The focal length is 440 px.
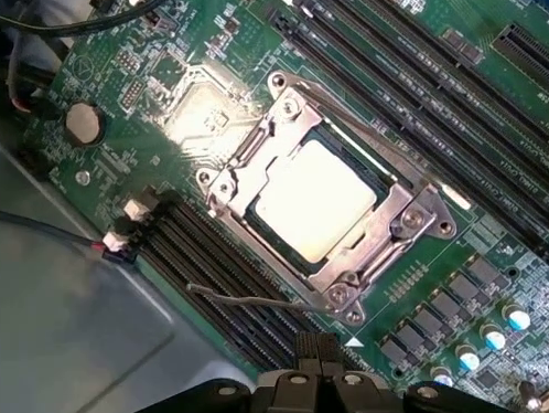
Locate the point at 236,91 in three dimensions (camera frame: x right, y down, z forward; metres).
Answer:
(-0.017, -0.052, 0.195)

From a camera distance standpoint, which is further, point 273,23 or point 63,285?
point 63,285

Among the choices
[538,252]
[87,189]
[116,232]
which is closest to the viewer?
[538,252]

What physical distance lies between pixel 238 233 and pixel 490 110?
0.385ft

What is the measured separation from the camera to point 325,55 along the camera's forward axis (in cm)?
17.8

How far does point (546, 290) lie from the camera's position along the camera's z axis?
0.554ft

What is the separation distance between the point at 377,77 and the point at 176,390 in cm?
15.4

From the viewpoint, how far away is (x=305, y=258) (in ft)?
0.616

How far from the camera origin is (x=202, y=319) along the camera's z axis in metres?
0.215

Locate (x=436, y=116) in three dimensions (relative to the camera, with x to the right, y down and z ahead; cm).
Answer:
(6.3, -3.5, 16.8)

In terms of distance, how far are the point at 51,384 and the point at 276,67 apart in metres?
0.150

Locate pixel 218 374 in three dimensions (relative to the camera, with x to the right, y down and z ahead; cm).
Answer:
(-2.7, 8.1, 20.8)

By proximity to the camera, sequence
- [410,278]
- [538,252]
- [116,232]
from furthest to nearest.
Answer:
[116,232] → [410,278] → [538,252]

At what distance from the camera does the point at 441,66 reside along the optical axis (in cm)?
16.8

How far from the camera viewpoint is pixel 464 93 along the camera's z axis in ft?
0.547

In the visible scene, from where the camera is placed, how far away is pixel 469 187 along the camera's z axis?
0.169 meters

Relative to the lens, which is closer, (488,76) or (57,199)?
(488,76)

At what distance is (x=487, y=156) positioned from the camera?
16.6cm

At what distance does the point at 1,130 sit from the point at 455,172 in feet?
0.755

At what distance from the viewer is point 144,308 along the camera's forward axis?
0.694 ft

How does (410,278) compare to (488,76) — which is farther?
(410,278)

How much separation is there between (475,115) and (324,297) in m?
0.098
